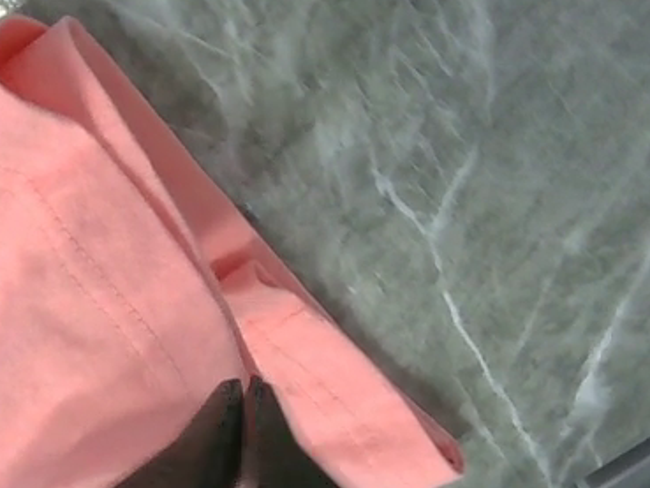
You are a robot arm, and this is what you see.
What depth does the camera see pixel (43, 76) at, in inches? Around 6.6 inches
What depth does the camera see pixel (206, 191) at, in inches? Around 7.5 inches
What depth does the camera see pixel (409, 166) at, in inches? Around 8.0 inches
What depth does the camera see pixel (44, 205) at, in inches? Around 7.2 inches
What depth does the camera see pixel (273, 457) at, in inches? Around 3.8 inches
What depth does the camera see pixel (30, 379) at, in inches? Around 8.3 inches
